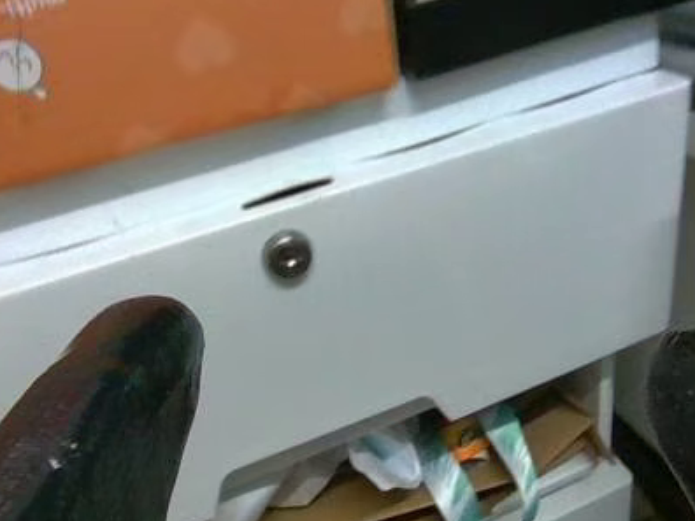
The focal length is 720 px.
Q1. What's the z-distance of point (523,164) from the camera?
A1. 32.3 centimeters.

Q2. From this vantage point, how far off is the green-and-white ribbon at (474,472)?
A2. 43.2 centimeters.

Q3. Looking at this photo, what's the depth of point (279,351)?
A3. 32.2 centimeters.

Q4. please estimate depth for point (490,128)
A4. 32.7 centimeters.

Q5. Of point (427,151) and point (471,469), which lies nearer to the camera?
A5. Point (427,151).

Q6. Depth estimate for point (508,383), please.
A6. 37.7 centimeters.

